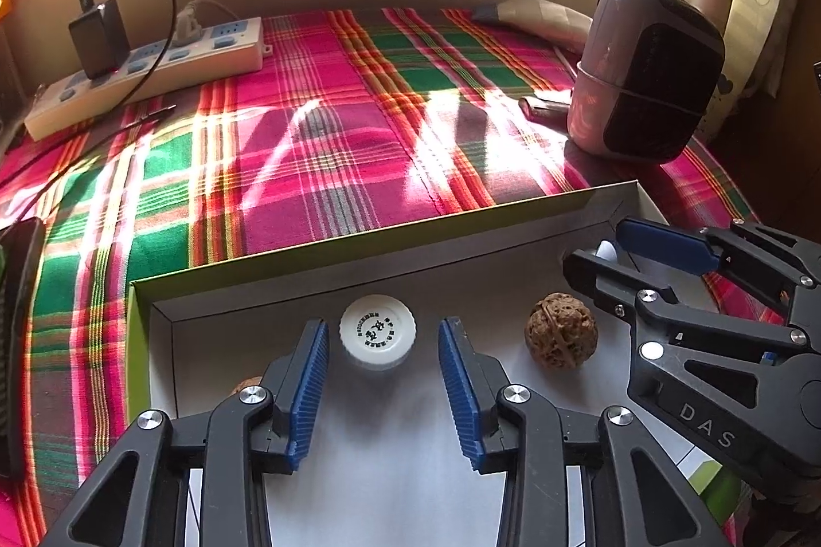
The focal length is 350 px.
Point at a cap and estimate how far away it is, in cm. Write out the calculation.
Pixel: (378, 324)
Edges: (342, 315), (410, 348)
Span in pixels = √((410 − 342)² + (348 − 315)²) = 76 px
True span ≈ 2.6 cm
Distance = focal length × true span ÷ span in pixels = 350 × 2.6 ÷ 76 = 12.0 cm
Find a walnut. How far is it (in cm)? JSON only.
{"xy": [559, 332], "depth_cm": 11.5}
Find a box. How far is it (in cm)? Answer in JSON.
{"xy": [384, 505], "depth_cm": 9.8}
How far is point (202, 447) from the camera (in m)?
0.06
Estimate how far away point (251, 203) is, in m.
0.17
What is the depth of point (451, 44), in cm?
30.6
